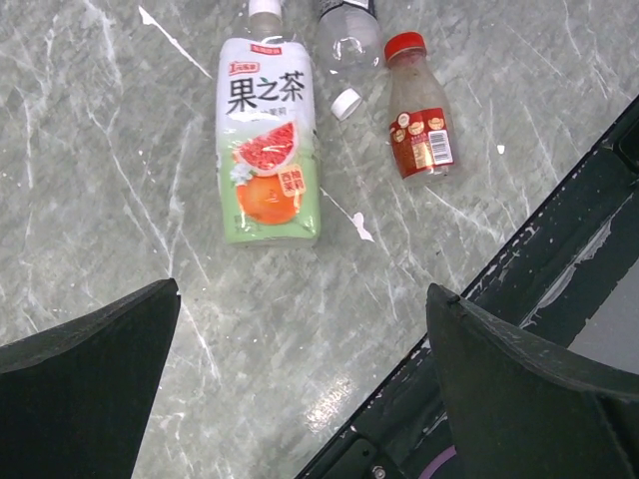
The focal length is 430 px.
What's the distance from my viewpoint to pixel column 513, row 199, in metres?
0.457 m
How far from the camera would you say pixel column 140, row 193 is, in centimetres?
40.6 cm
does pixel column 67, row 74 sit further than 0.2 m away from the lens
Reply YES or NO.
YES
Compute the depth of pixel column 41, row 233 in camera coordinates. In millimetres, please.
390 mm
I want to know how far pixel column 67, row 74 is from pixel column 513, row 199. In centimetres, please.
46.4 cm
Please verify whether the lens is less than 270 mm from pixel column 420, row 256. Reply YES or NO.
NO
